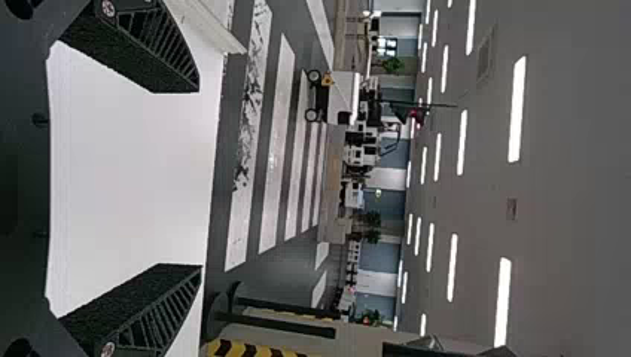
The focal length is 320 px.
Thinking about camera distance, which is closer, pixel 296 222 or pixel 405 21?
pixel 296 222

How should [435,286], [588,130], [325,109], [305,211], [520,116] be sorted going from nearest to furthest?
[588,130]
[520,116]
[325,109]
[305,211]
[435,286]

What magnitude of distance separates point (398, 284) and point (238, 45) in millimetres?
14518

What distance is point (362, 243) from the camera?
14.377 m

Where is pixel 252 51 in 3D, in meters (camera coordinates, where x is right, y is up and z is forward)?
(-0.548, 1.011, 2.587)

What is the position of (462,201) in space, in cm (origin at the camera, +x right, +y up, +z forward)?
(258.6, -44.8, 589.3)

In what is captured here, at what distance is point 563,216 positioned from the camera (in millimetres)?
2769

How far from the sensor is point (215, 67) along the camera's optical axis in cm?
59.4

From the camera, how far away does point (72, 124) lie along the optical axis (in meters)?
0.330

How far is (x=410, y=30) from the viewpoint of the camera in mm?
12798

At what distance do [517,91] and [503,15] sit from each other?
1.598 meters

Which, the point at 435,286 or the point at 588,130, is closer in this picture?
the point at 588,130

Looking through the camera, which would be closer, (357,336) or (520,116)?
(357,336)

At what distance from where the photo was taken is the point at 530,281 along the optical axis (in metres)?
3.191

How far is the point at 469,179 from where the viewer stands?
561.3 centimetres

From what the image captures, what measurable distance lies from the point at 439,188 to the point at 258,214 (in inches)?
236.55

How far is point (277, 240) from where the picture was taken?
3.776 metres

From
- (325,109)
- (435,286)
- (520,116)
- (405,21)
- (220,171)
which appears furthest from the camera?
(405,21)

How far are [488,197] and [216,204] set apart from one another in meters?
3.885

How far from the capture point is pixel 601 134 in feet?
7.885

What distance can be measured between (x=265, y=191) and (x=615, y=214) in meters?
2.766

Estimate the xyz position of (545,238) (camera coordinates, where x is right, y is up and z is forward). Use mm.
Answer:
(2112, -580, 3011)

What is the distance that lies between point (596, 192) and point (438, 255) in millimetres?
5256
